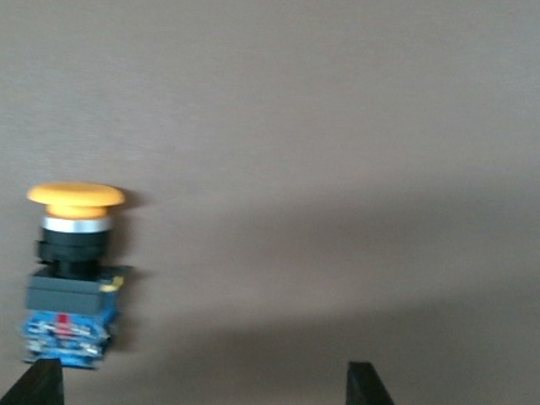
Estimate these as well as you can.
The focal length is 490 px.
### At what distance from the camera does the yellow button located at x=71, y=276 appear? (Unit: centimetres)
20.5 cm.

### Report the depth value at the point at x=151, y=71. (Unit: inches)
9.0 in.

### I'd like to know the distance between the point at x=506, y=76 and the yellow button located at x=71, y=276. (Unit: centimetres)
22.1 cm.

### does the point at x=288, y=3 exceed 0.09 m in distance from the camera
Yes.

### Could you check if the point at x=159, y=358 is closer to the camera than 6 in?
No.

